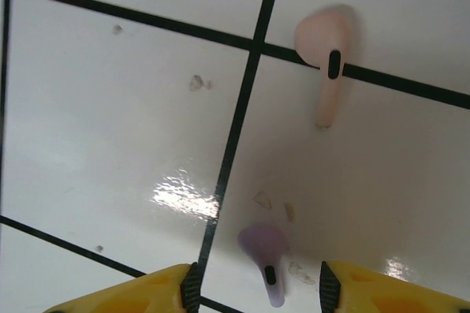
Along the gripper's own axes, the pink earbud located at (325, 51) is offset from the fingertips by 0.8 inches to the right, 2.4 inches up and 1.2 inches forward.
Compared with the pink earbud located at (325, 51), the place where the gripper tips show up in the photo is lower.
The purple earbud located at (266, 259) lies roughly 0.6 inches from the fingertips.
